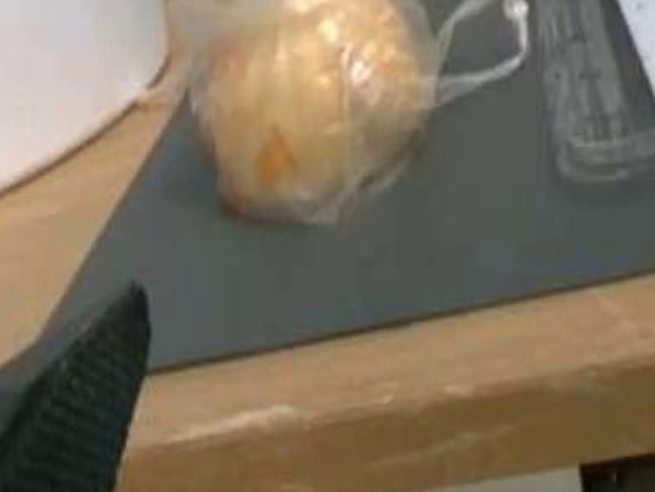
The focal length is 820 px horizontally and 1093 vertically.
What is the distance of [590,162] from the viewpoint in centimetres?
23.7

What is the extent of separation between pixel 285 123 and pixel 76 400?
18.2 centimetres

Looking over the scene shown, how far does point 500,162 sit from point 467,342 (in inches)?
2.92

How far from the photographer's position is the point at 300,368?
225 mm

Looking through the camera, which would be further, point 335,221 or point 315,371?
point 335,221

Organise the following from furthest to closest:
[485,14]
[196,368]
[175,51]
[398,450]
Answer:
[175,51]
[485,14]
[196,368]
[398,450]

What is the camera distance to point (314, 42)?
0.904 ft

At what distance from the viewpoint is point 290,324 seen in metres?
0.24

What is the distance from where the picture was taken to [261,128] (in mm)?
278

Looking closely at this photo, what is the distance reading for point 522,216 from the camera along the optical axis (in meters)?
0.24

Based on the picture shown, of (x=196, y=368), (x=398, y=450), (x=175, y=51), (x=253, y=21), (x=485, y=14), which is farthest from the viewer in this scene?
(x=175, y=51)

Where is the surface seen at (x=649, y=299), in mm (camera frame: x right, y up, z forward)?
(81, -10, 199)

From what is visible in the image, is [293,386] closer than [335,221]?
Yes

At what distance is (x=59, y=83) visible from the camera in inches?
15.15

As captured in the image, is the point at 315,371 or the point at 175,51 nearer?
the point at 315,371

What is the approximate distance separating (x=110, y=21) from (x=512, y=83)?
0.20 m

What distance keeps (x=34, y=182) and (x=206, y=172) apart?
0.10 meters

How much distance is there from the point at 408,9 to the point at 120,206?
0.431 ft

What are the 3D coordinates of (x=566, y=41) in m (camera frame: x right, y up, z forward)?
(0.094, 0.060, 0.311)

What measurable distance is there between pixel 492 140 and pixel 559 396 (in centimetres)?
10.4

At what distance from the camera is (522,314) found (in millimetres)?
211

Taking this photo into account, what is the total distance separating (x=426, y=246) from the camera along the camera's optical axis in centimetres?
24.7

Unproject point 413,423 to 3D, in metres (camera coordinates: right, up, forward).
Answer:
(0.022, -0.033, 0.203)
